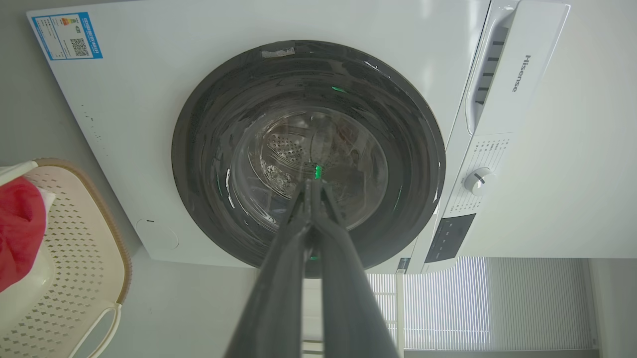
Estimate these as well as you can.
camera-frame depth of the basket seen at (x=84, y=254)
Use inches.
16.9 inches.
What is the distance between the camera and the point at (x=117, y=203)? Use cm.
58.7 centimetres.
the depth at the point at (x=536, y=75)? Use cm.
36.9 centimetres.
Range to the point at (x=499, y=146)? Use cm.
44.4 centimetres.
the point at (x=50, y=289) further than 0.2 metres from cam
Yep.
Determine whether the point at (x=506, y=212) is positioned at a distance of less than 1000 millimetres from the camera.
Yep.
